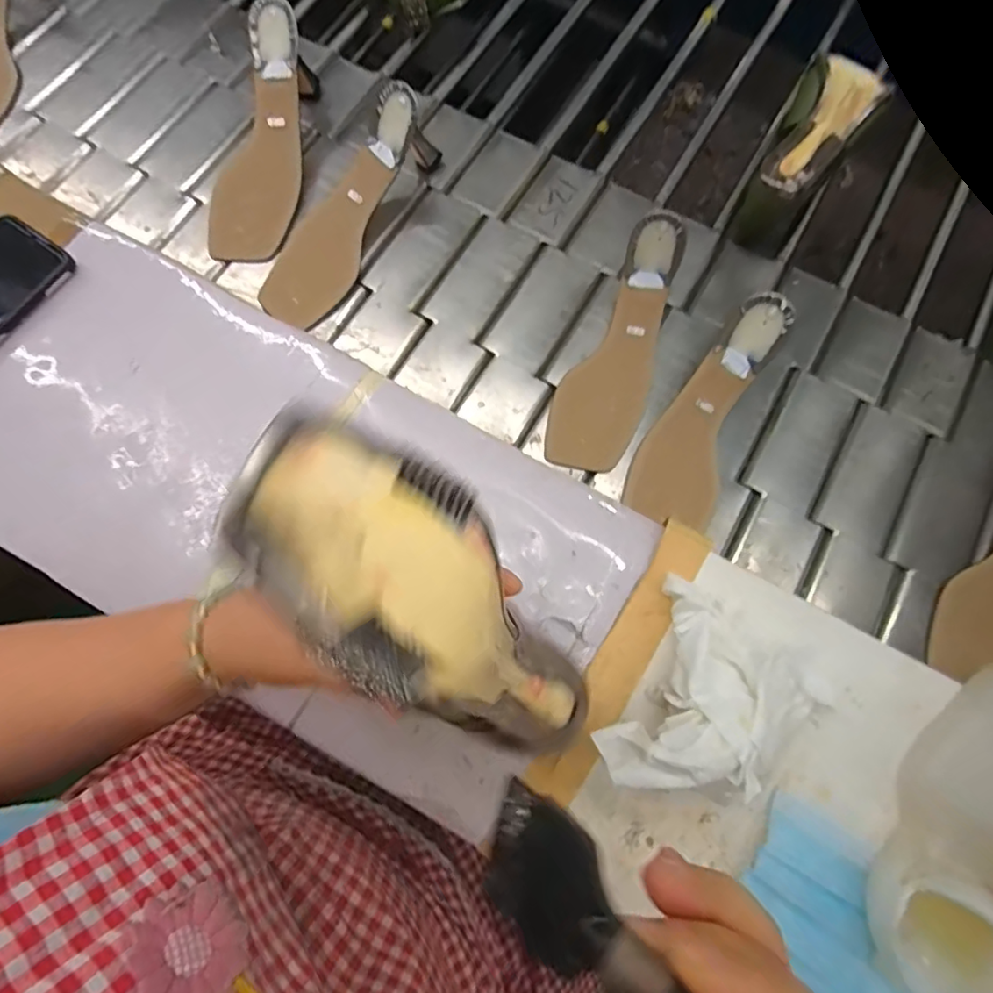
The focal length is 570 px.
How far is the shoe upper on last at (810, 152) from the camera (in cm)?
53.9
